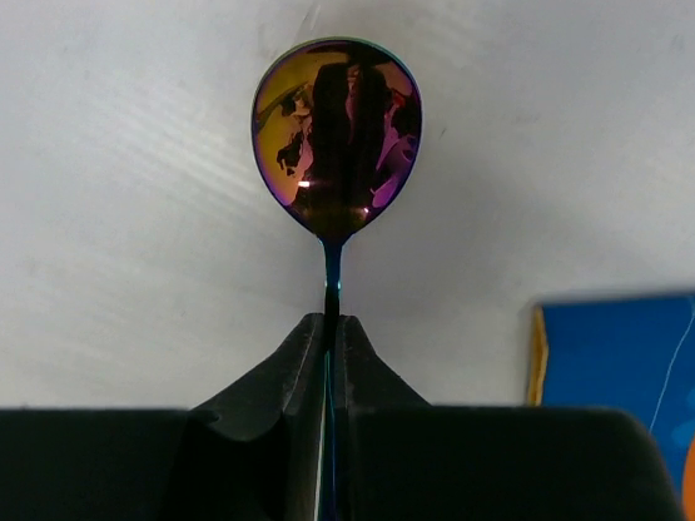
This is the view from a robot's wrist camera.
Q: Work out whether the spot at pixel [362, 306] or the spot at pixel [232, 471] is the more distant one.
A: the spot at pixel [362, 306]
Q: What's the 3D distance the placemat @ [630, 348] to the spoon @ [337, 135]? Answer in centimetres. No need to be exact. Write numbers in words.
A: twelve centimetres
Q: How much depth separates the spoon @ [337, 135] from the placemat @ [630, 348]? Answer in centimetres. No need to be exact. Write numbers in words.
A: four centimetres
